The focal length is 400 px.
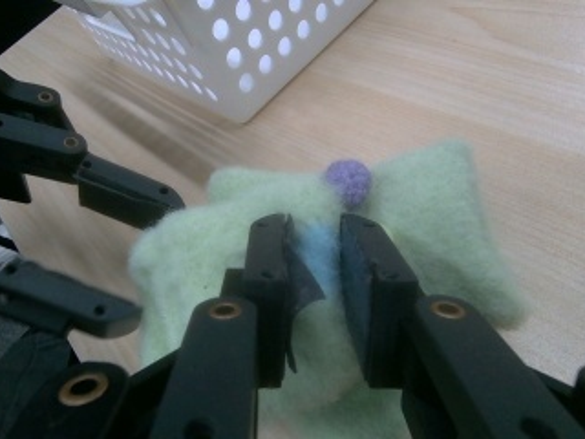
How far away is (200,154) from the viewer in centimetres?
22.4

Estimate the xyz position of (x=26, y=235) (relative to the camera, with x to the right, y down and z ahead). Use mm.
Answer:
(-166, 10, 239)

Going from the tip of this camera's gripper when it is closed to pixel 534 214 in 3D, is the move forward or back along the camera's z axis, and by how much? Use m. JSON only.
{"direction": "forward", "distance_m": 0.032}

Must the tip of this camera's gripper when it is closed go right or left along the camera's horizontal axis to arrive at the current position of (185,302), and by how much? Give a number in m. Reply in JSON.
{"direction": "left", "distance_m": 0.030}

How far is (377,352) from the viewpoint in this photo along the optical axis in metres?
0.07

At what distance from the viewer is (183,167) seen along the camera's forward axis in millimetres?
223

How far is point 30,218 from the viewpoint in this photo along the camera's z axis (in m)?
0.25

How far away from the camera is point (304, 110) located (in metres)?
0.21

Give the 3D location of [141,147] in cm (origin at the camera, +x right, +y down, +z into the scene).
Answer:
(-9.6, -4.6, 24.8)

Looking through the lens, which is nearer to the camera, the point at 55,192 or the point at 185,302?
the point at 185,302

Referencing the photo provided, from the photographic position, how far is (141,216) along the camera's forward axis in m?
0.15

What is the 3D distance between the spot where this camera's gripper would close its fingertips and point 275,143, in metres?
0.11

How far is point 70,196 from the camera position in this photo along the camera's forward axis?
24.5 cm

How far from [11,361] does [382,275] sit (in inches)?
13.36

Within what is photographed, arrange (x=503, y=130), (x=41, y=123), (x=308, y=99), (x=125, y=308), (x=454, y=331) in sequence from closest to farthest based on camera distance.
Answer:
1. (x=454, y=331)
2. (x=125, y=308)
3. (x=41, y=123)
4. (x=503, y=130)
5. (x=308, y=99)

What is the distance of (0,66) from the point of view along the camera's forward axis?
16.39 inches

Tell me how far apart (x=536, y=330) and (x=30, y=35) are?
1.811ft

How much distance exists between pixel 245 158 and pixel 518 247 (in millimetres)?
131

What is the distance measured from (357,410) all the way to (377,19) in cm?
22.2

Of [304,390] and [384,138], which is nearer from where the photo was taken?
[304,390]

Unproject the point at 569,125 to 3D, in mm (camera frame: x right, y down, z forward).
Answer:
(108, -37, 159)

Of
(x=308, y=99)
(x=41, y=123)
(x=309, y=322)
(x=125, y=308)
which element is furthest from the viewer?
(x=308, y=99)

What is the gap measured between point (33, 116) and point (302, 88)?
135 mm

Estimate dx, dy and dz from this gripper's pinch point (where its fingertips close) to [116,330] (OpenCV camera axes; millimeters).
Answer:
(-56, 26, 3)

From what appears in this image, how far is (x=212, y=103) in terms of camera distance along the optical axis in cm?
22.3

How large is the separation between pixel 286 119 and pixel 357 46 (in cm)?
6.2
